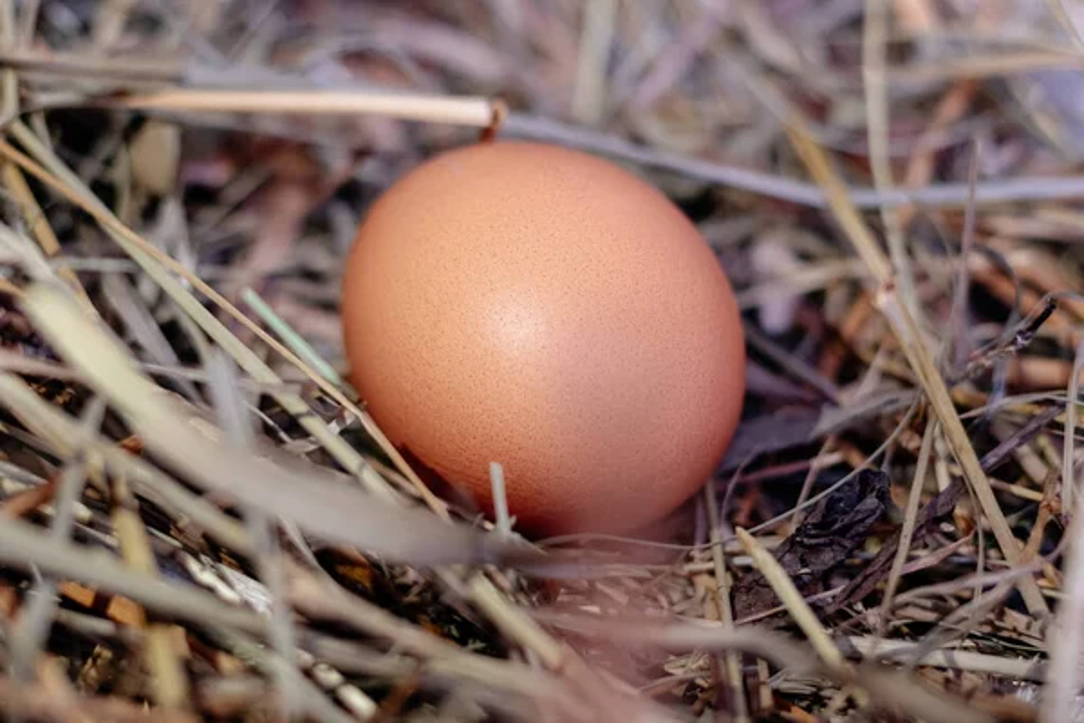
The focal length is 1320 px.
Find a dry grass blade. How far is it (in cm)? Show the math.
Location: (237, 465)
Edges: (24, 306), (494, 559)
Size in the image = √((494 - 24)² + (559 - 306)²) = 534 px
Actual size ≈ 5.5 cm
Depth = focal length × actual size / size in the image = 1320 × 5.5 / 534 = 13.6 cm
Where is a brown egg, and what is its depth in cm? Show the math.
Location: (546, 337)
Edges: (376, 203), (712, 467)
Size in the image = √((712 - 376)² + (467 - 203)²) = 427 px
Actual size ≈ 5.4 cm
Depth = focal length × actual size / size in the image = 1320 × 5.4 / 427 = 16.7 cm
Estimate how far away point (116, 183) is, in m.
0.204
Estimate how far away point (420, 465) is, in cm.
17.1
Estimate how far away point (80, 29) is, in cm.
22.2
